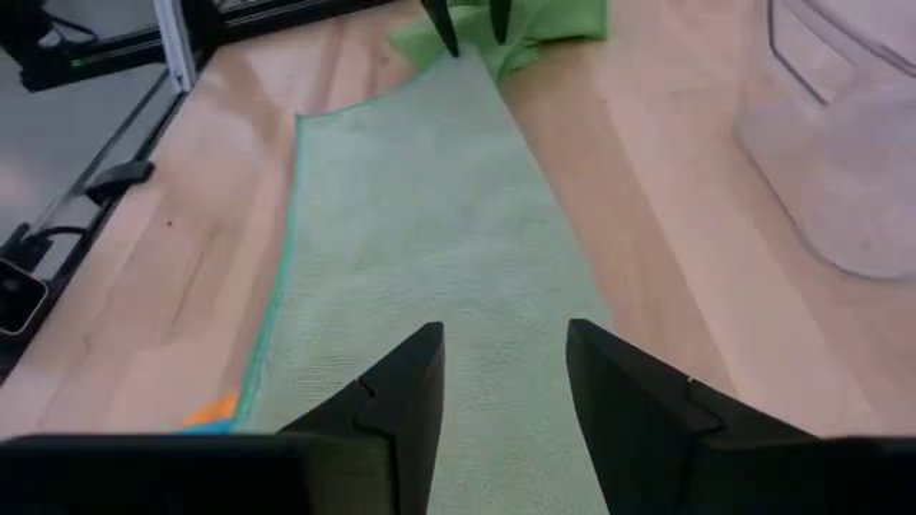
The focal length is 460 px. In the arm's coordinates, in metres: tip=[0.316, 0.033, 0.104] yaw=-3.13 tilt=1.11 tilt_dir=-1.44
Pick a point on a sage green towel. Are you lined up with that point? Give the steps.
Sage green towel: pixel (431, 238)
Going straight down, the gripper lands at: (548, 483)
Gap right in the image ~ -0.055 m
Gap up in the image ~ 0.150 m
Image right, in the arm's axes = (cos(yaw), sin(yaw)) = (cos(-3.13), sin(-3.13)) = (-1.000, -0.012)
Image up, in the arm's axes = (-sin(yaw), cos(yaw)) = (0.012, -1.000)
Move = gap right * image right + gap up * image up = -0.055 * (-1.000, -0.012) + 0.150 * (0.012, -1.000) = (0.057, -0.149) m
New position = tip + move = (0.316, 0.033) + (0.057, -0.149) = (0.373, -0.116) m
Length of the move = sqrt(0.057**2 + (-0.149)**2) = 0.160 m
Lined up (within 0.02 m)? 0.160 >= 0.02, so no
